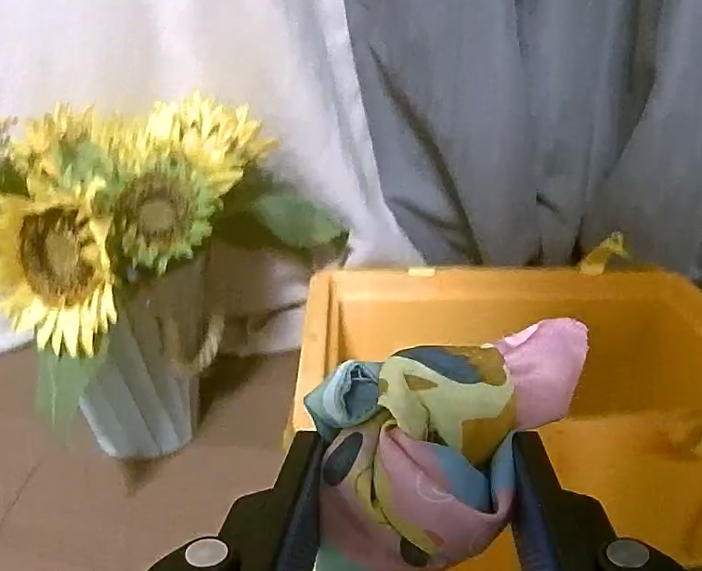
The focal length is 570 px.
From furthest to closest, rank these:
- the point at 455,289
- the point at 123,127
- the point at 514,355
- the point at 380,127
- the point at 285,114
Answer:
the point at 380,127 > the point at 285,114 > the point at 455,289 > the point at 123,127 > the point at 514,355

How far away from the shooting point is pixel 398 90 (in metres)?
0.49

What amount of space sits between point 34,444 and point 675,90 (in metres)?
0.61

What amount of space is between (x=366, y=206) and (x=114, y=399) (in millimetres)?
276

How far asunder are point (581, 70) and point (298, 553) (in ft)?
1.52

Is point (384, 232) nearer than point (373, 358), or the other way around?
point (373, 358)

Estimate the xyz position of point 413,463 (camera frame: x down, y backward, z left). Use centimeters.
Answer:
(3.3, -10.2, -1.1)

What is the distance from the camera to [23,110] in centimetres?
42.6

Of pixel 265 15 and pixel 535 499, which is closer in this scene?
pixel 535 499

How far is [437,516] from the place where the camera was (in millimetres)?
99

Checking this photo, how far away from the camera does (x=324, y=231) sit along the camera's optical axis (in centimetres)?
47.7

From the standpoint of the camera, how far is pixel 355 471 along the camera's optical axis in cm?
10.5

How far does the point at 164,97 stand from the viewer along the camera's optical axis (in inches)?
18.46

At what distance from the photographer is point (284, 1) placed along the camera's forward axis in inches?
16.13

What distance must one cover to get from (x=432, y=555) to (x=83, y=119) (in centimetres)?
34.8

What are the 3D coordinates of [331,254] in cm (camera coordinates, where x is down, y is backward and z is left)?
(-2.8, -52.6, 1.9)

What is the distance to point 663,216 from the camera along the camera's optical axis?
1.474 ft

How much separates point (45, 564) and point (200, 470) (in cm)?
14.6

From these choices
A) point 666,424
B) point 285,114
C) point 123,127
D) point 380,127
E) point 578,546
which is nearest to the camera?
point 578,546

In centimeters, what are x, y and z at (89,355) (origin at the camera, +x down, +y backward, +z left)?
(3.7, -29.0, 14.5)

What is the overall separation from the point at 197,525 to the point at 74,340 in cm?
16.5

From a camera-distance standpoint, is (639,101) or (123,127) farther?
(639,101)

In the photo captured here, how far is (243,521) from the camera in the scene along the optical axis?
8.9 cm
